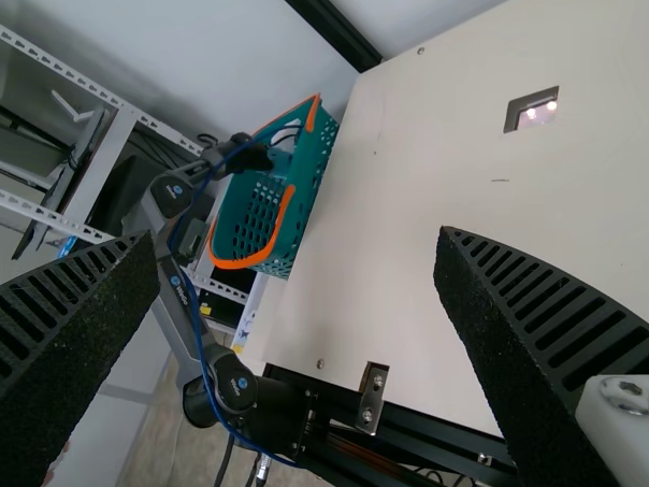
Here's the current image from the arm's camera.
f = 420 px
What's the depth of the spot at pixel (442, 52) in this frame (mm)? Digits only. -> 701
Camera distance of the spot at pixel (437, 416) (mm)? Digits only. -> 444
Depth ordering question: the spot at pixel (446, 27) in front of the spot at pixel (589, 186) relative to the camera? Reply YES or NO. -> NO.
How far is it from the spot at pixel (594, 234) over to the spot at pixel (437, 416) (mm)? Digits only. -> 240
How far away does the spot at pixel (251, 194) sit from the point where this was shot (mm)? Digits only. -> 1016
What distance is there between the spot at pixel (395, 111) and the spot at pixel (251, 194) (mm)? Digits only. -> 427
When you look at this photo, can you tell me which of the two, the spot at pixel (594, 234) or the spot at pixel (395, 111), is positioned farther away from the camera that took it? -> spot at pixel (395, 111)
